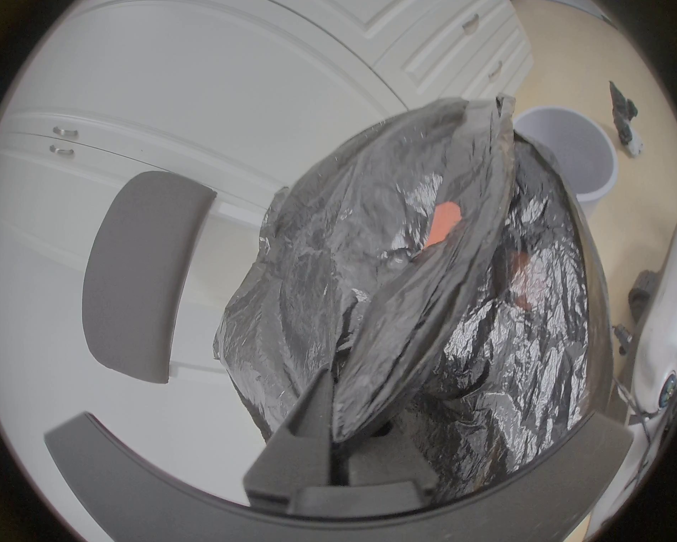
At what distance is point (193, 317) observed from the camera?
0.483 m

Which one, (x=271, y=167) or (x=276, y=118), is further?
(x=271, y=167)

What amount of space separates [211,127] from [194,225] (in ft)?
0.639

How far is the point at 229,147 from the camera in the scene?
0.294 meters

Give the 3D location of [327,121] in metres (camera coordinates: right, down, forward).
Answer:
(-0.023, -0.316, 0.325)

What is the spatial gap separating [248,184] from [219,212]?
9.0cm

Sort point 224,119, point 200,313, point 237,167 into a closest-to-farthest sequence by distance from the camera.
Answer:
point 224,119 → point 237,167 → point 200,313

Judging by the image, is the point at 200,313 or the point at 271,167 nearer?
the point at 271,167

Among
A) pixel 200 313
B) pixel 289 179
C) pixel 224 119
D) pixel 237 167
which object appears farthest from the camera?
pixel 200 313

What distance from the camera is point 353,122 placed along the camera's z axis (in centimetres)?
34.1

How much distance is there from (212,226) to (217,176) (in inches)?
4.45

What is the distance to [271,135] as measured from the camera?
0.310 m

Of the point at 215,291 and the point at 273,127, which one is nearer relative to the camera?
the point at 273,127

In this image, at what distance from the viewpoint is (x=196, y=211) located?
0.284m

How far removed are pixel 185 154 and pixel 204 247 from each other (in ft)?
0.749

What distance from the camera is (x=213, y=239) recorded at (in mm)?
401

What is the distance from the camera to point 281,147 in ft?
1.095

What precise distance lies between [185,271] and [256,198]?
8.68 inches

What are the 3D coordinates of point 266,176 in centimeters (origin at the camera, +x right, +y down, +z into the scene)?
(-15.9, -20.7, 36.4)

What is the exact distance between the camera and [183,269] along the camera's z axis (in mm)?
269

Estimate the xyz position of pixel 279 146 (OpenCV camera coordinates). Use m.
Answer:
(-0.124, -0.260, 0.330)

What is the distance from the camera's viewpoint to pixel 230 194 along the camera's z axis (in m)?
0.358

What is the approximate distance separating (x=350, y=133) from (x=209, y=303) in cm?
63.8
